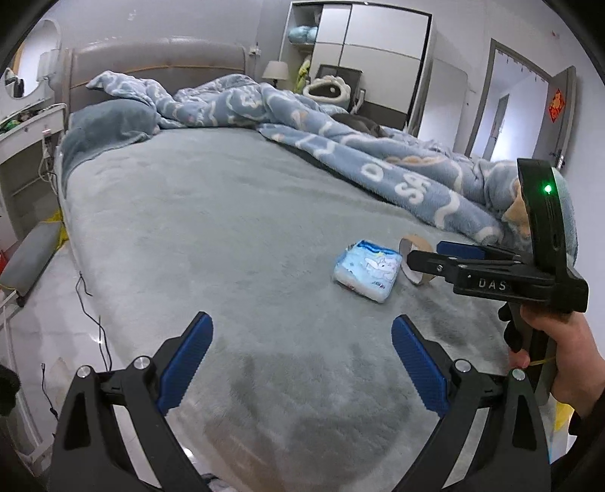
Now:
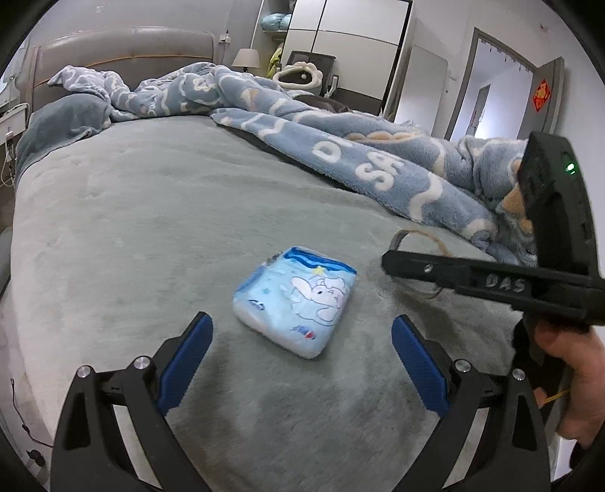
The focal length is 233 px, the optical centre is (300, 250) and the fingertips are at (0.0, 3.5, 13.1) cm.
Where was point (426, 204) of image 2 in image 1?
[447, 215]
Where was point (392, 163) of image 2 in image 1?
[422, 183]
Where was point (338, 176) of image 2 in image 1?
[382, 192]
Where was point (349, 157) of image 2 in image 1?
[390, 177]
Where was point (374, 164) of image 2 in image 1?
[408, 183]
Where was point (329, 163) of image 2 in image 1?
[374, 182]
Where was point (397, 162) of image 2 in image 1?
[426, 181]
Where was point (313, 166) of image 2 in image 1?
[362, 183]
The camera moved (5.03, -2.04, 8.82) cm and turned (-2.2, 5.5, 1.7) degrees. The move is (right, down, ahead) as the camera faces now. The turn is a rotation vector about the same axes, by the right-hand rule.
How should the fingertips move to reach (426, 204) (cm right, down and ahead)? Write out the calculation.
In image 1: (447, 215)
Lens distortion: too large to triangulate
Estimated depth ≈ 27.8 cm
Right of the camera ≈ 17.1 cm
Down from the camera ≈ -6.2 cm
From the fingertips = (right, down, depth) - fingertips = (17.1, -6.2, 27.8) - (0.0, 3.5, 13.1) = (17.1, -9.7, 14.7) cm
Between the fingers? no
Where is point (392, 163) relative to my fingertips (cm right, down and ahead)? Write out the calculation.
In image 1: (422, 183)
Lens distortion: too large to triangulate
Estimated depth ≈ 29.2 cm
Right of the camera ≈ 12.9 cm
Down from the camera ≈ -12.2 cm
From the fingertips = (right, down, depth) - fingertips = (12.9, -12.2, 29.2) - (0.0, 3.5, 13.1) = (12.9, -15.7, 16.1) cm
Between the fingers? no
